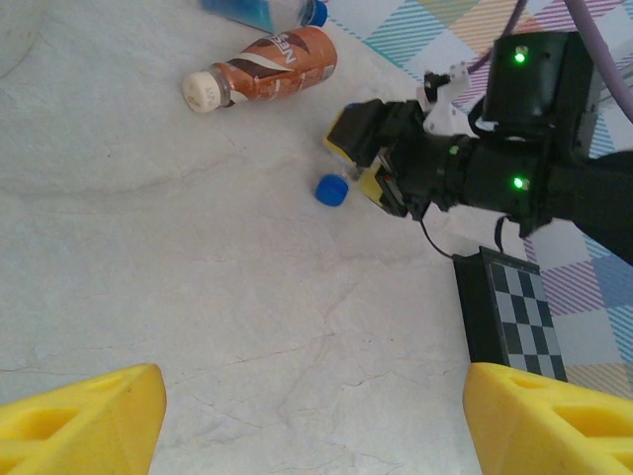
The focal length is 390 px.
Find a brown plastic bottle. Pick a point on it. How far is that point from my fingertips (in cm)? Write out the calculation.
Where the fingertips would meet: pixel (314, 385), depth ~ 9.3 cm
Brown plastic bottle: pixel (282, 64), depth ~ 35.5 cm
Ahead = object depth - fingertip depth = 35.5 - 9.3 = 26.2 cm
Right of the fingertips ~ -2.7 cm
Down from the fingertips ~ -19.5 cm
Total distance = sqrt(ahead**2 + right**2 + down**2) = sqrt(26.2**2 + (-2.7)**2 + (-19.5)**2) = 32.8 cm
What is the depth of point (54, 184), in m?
0.255
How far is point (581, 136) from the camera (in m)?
0.249
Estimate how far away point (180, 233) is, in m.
0.299
